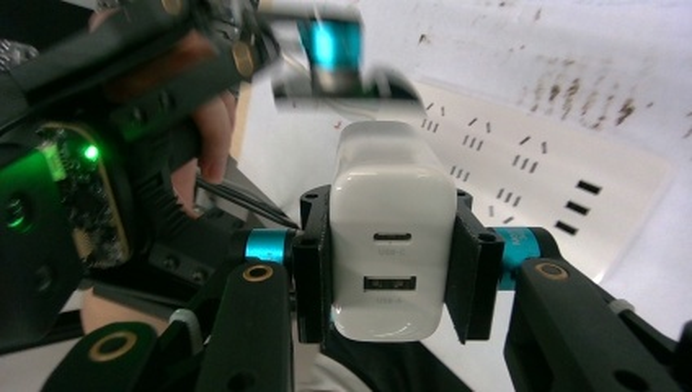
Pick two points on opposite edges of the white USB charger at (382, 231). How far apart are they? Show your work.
Actual size ≈ 3.0 cm
Edge pixels: (332, 231), (452, 231)
Size in the image = 452 - 332 = 120 px
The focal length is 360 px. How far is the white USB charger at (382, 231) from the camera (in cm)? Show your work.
Depth = focal length · actual size / size in the image = 360 · 3.0 / 120 = 9.0 cm
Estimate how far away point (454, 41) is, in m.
0.309
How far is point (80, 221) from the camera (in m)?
0.113
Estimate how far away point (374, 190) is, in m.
0.085
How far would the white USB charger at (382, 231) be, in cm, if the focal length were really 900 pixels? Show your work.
Depth = focal length · actual size / size in the image = 900 · 3.0 / 120 = 22.5 cm
